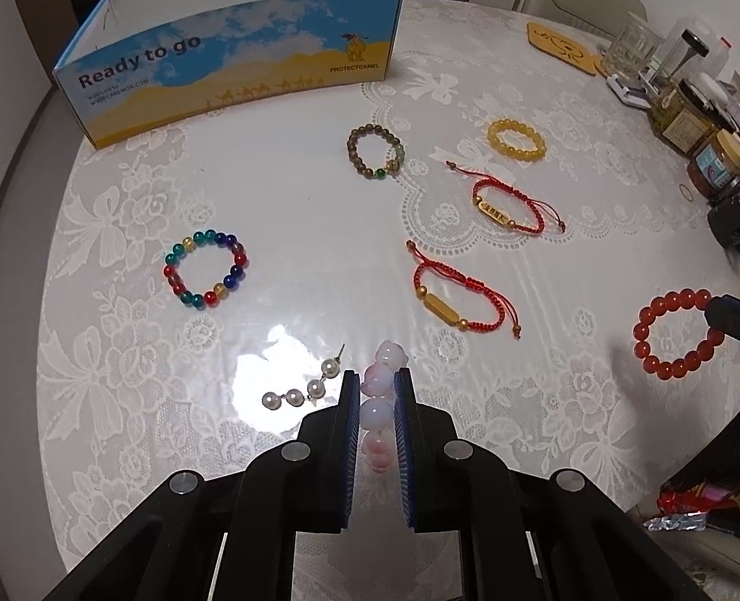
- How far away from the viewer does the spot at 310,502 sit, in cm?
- 6.5 centimeters.
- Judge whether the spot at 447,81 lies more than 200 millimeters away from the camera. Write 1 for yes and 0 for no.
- 1
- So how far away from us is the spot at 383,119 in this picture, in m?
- 0.332 meters.
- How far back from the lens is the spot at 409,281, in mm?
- 268 millimeters.
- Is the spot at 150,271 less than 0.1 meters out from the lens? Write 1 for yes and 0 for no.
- 0
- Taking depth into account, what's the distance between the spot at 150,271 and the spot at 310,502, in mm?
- 252 millimeters.
